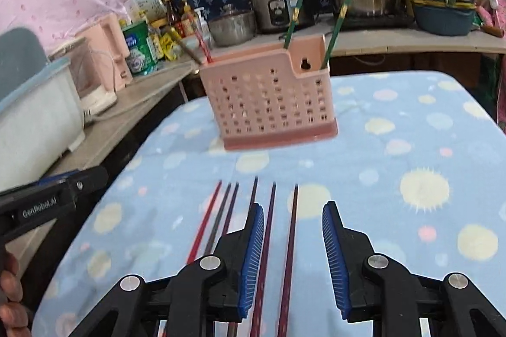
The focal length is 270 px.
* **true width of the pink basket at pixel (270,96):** 18.0 cm
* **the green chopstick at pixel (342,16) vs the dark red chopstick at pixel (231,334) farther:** the green chopstick
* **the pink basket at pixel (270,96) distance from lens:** 37.3 cm
